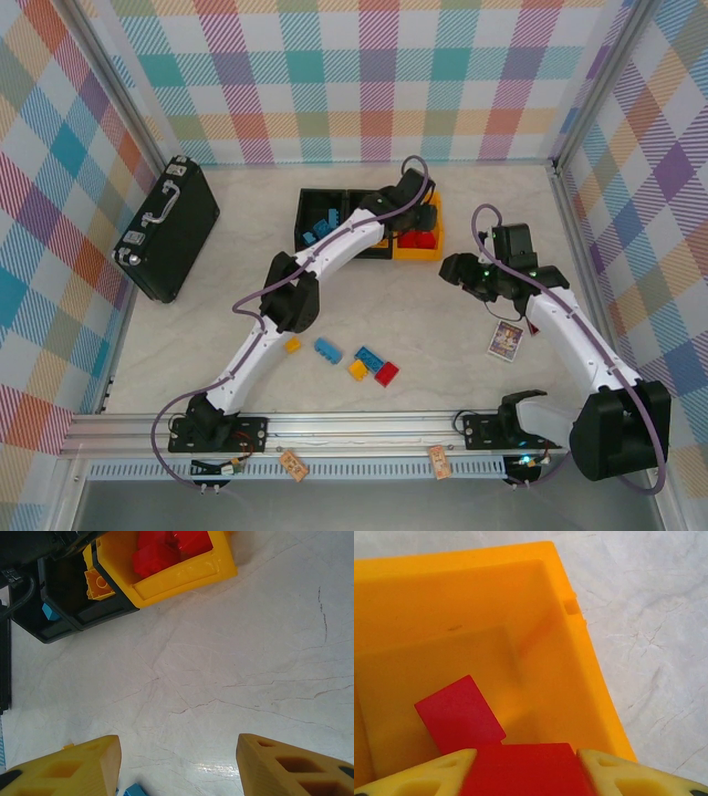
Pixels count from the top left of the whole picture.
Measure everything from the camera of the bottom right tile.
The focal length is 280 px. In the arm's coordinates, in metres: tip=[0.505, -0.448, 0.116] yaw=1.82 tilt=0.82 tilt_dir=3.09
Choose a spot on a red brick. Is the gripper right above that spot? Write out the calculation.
Red brick: pixel (525, 779)
Going straight down, the gripper lands at: (526, 764)
Offset right in the image ≈ -0.008 m
Offset up in the image ≈ -0.002 m
Image right, in the arm's axes = (cos(yaw), sin(yaw)) = (cos(1.82), sin(1.82)) = (-0.247, 0.969)
Image up, in the arm's axes = (-sin(yaw), cos(yaw)) = (-0.969, -0.247)
Move = offset right × image right + offset up × image up = -0.008 × (-0.247, 0.969) + (-0.002) × (-0.969, -0.247) = (0.004, -0.007) m
Goal = tip + move = (0.505, -0.448) + (0.004, -0.007) = (0.509, -0.455) m
Distance to move = √(0.004² + (-0.007)²) = 0.008 m
Lined up (within 0.02 m)? 0.008 < 0.02, so yes
